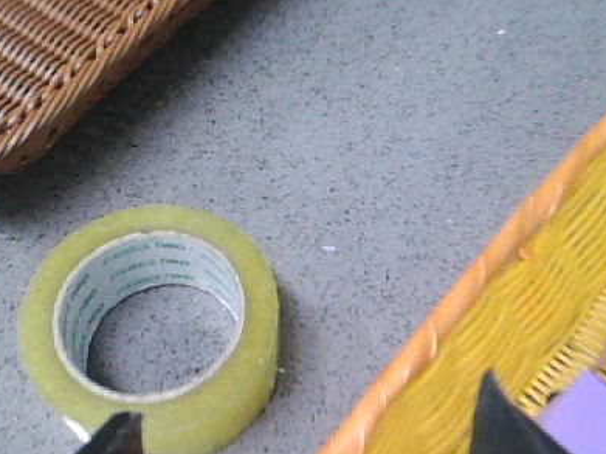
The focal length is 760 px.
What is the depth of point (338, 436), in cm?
27.4
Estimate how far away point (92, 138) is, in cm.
43.3
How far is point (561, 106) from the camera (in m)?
0.449
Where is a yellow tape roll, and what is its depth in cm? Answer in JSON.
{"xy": [132, 251], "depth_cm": 35.5}
